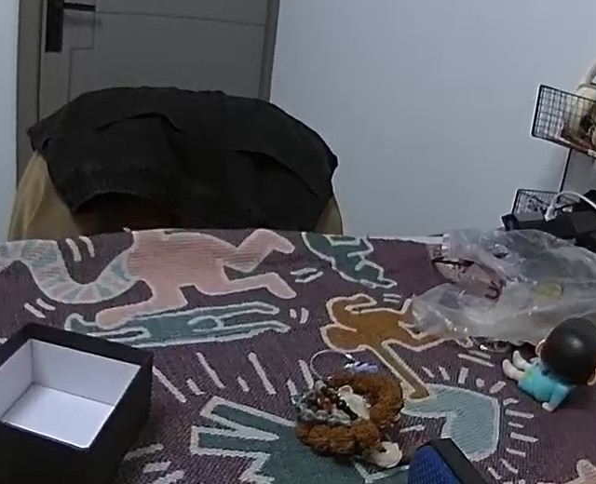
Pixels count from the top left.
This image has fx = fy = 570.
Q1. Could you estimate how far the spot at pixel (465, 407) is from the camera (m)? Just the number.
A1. 0.494

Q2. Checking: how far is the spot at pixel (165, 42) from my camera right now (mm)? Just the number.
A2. 1777

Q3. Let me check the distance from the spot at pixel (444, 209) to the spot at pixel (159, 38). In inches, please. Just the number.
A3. 41.9

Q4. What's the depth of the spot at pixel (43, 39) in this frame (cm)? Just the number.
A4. 155.7

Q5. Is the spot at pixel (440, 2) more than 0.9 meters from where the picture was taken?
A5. Yes.

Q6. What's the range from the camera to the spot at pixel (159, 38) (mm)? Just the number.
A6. 1762

